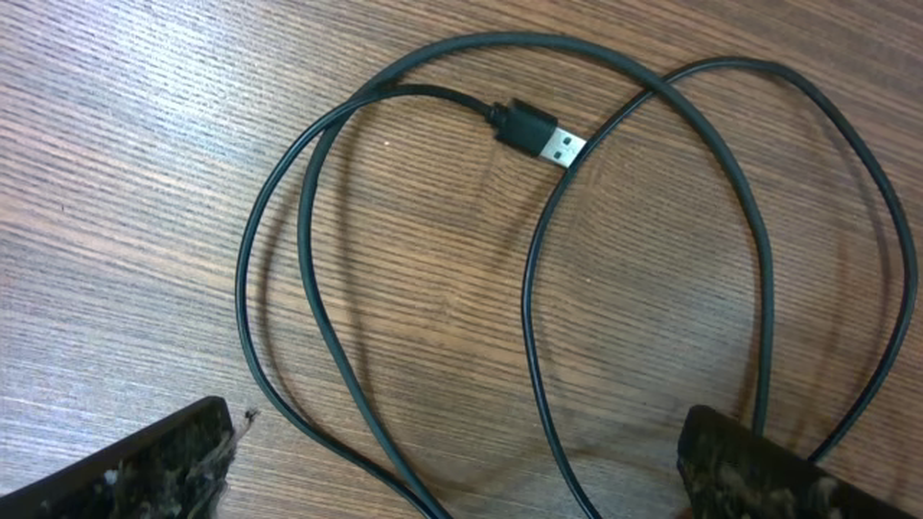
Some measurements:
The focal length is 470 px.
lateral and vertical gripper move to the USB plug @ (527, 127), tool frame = right: 2 centimeters, then up: 4 centimeters
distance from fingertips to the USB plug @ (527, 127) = 10 centimeters
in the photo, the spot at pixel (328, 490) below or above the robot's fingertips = below
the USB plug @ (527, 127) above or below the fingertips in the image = above
